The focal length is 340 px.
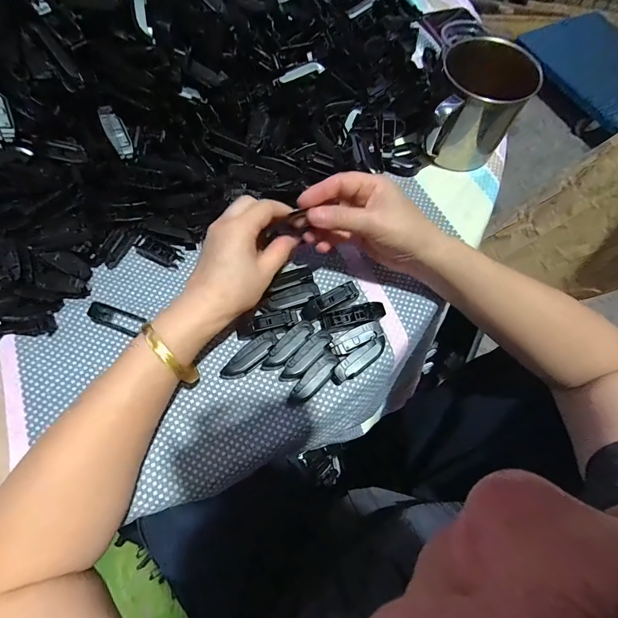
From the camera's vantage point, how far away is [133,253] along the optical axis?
34.0cm

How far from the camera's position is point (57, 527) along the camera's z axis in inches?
8.33

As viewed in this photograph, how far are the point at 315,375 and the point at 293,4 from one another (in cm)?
37.4

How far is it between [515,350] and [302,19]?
39.7 cm

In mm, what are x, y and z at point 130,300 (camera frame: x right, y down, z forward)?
(-169, -8, 323)

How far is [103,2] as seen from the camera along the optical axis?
267mm

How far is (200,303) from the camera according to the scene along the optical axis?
254mm

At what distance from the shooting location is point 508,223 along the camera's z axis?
3.346 feet

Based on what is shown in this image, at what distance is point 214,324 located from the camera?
0.26 metres

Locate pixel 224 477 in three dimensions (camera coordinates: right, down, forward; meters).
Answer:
(-0.067, 0.133, 0.270)

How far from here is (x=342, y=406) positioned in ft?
0.97

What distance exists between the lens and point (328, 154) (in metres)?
0.36

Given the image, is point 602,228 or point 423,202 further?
point 602,228

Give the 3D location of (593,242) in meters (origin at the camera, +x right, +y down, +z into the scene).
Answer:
(0.730, -0.171, 0.878)

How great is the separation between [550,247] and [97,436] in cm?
110.9

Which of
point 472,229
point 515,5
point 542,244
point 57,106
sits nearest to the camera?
point 57,106

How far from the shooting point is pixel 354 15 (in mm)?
403

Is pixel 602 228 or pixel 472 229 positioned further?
pixel 602 228

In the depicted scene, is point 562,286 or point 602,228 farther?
point 562,286

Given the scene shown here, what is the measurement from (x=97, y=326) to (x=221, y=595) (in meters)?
0.25

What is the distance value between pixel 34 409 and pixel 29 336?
0.07 metres

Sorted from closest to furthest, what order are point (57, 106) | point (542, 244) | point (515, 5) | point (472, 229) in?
1. point (57, 106)
2. point (472, 229)
3. point (542, 244)
4. point (515, 5)

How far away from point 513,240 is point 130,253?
3.371 ft
